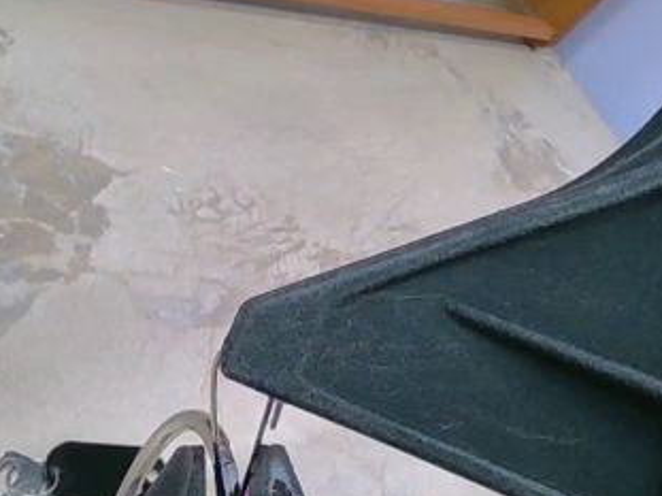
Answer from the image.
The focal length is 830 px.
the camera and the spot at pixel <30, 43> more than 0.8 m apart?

No

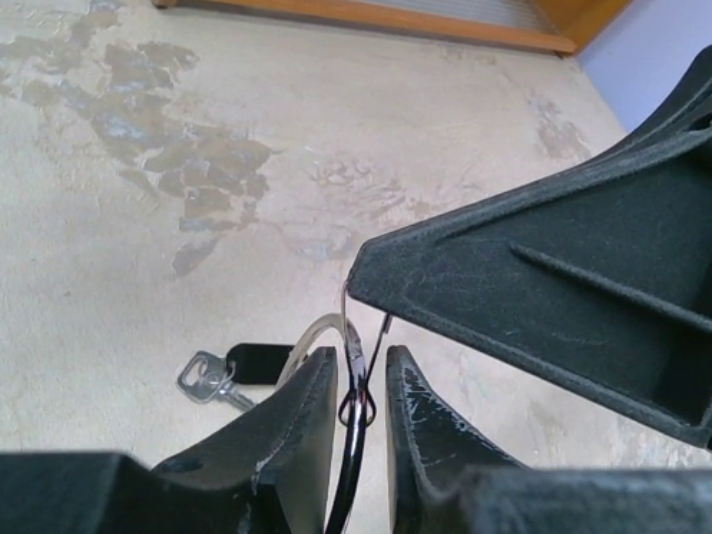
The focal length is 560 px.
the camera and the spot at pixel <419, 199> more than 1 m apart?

No

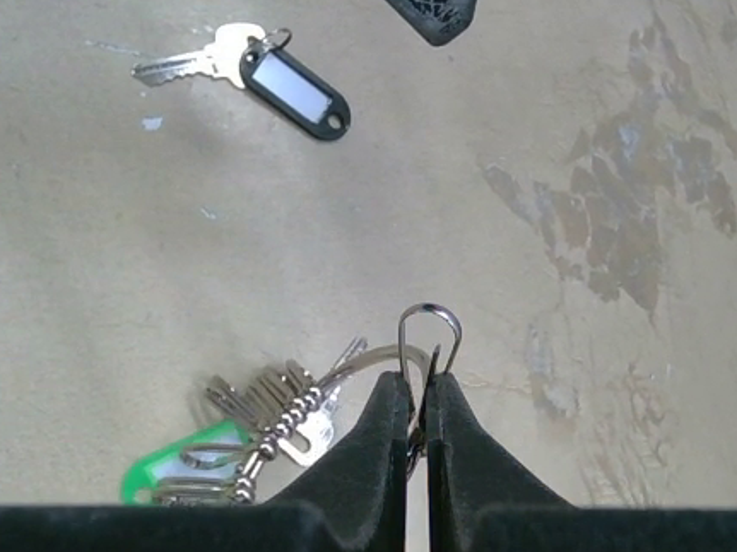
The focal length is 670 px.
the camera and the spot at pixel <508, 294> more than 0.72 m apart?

No

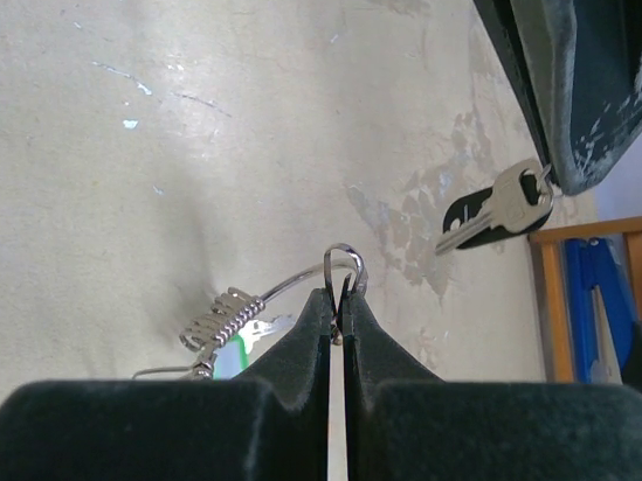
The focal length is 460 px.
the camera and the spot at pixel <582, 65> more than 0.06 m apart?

Yes

